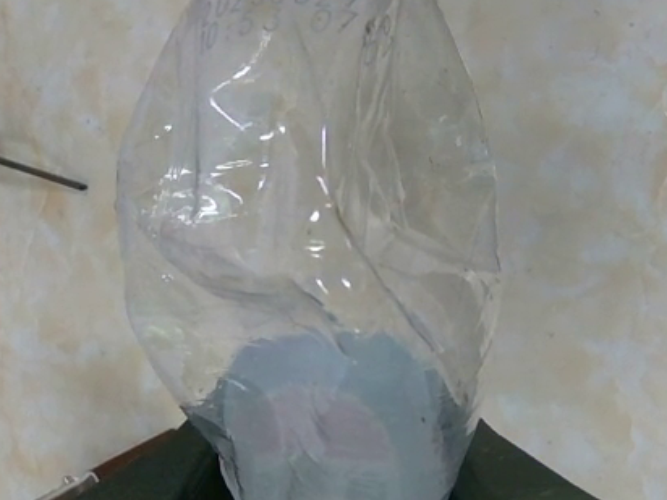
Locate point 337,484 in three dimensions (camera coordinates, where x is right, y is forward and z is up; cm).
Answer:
(0.0, 7.9, -2.7)

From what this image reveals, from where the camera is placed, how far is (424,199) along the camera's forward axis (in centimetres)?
8.6

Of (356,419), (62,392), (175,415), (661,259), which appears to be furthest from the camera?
(62,392)

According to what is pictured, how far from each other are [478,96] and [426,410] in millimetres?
274

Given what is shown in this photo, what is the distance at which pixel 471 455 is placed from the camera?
99 millimetres

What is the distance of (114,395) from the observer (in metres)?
0.46

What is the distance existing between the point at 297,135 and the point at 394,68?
0.049 ft

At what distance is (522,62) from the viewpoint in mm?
324

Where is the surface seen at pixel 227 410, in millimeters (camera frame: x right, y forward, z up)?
(-13, 82, -19)

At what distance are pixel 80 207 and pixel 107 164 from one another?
0.126 ft

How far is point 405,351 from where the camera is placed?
0.08 meters

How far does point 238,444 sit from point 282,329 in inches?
0.59

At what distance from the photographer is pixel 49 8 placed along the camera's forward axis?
0.48 metres

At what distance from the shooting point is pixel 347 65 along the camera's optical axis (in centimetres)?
8.4

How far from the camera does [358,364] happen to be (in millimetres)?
79

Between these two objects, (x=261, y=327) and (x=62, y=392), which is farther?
(x=62, y=392)

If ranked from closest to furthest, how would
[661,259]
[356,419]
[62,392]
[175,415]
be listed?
[356,419] → [661,259] → [175,415] → [62,392]

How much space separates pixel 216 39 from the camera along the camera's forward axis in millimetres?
86

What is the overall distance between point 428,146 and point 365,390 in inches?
1.23

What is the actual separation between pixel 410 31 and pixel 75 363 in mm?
441

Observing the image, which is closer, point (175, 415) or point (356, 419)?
point (356, 419)

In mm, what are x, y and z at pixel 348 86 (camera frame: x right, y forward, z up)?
(2, 84, 19)
